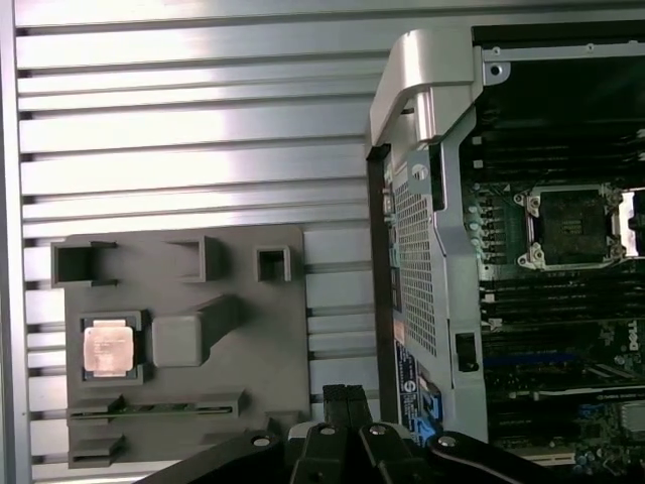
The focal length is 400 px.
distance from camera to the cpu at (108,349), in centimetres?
approximately 34.5 cm
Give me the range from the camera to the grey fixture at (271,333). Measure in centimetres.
approximately 36.4 cm
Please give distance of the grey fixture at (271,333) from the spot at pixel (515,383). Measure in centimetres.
approximately 20.2 cm
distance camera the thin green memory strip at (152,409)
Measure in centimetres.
approximately 34.6 cm
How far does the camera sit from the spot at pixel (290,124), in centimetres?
approximately 37.5 cm
